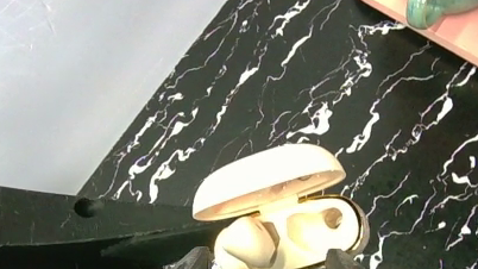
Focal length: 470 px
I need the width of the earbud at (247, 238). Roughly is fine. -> 19 mm.
